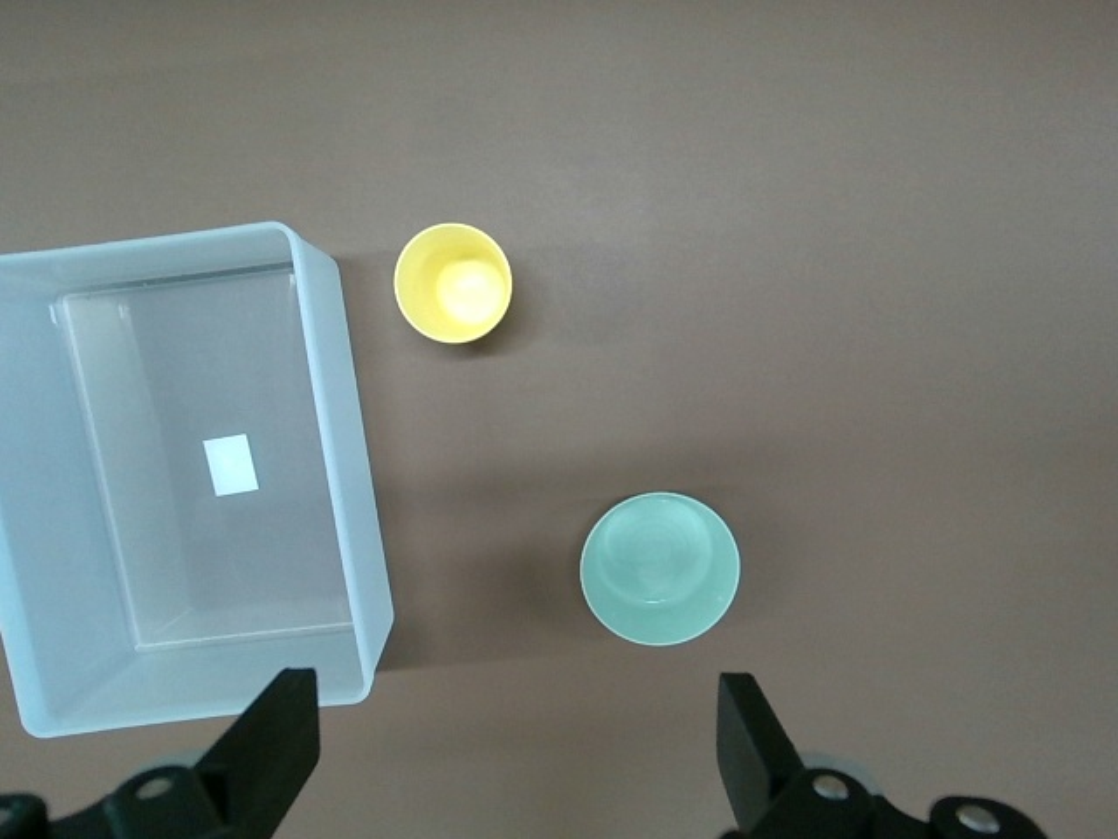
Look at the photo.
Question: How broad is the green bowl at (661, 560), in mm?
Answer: Around 126mm, I'd say.

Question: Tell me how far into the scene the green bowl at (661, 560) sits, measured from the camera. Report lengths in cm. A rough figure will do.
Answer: 56cm or so.

